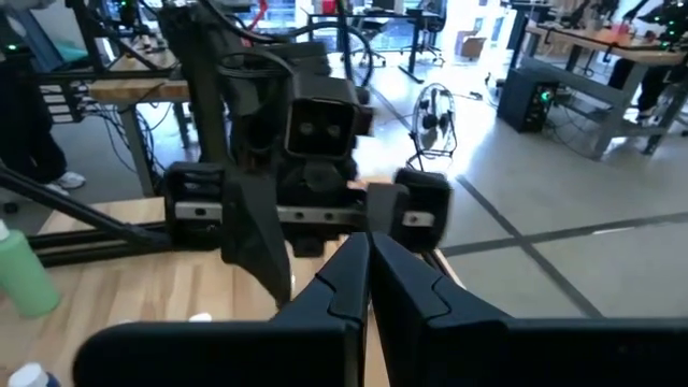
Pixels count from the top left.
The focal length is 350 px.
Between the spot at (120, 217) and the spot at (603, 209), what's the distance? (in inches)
Roughly 108.8 inches.
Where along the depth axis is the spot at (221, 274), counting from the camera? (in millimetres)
Roughly 619 millimetres.
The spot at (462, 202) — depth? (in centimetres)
Roughly 234.3 centimetres.
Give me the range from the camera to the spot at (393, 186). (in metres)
Roughly 0.219 metres.
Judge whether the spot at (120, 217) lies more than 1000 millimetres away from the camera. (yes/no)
No.
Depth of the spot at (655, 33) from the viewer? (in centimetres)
Roughly 274.3 centimetres.
